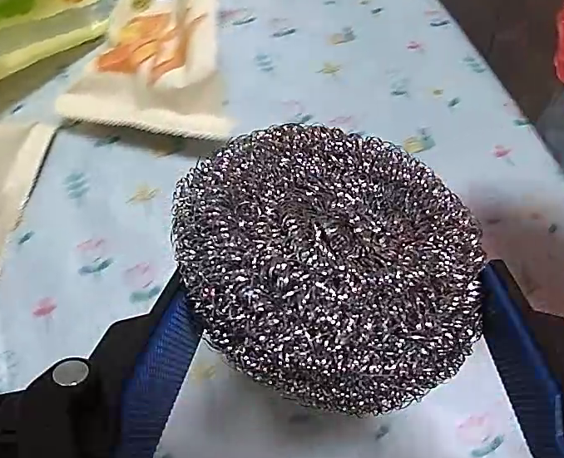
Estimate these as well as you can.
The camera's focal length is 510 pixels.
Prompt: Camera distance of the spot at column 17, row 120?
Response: Around 288 mm

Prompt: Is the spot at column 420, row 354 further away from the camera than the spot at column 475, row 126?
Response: No

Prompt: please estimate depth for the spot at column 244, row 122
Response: Around 282 mm

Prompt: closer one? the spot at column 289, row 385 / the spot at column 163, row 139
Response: The spot at column 289, row 385

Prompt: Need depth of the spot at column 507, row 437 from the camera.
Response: Around 194 mm

